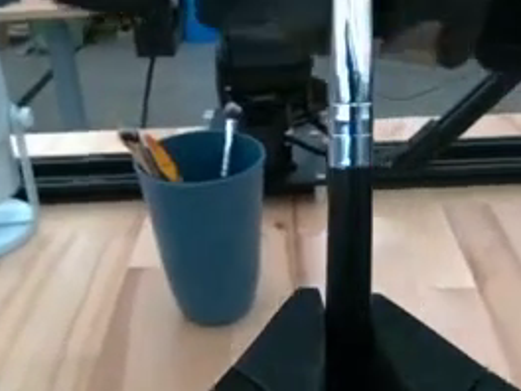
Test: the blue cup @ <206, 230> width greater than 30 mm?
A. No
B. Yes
B.
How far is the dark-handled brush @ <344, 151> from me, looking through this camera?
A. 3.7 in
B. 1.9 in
A.
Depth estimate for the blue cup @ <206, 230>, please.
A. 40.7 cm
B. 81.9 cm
A.
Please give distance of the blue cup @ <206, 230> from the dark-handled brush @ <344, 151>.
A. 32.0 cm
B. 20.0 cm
A.
